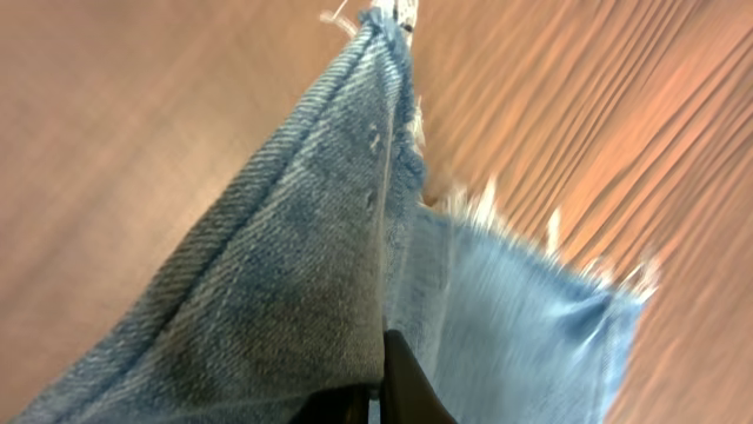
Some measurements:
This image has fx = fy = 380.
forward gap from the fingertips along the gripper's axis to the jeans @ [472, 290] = 9.8 centimetres
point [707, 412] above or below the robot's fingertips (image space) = below
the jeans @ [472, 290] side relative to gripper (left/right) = right
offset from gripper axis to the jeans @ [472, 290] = 5.3 centimetres right and 5.3 centimetres down
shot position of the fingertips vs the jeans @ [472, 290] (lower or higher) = lower
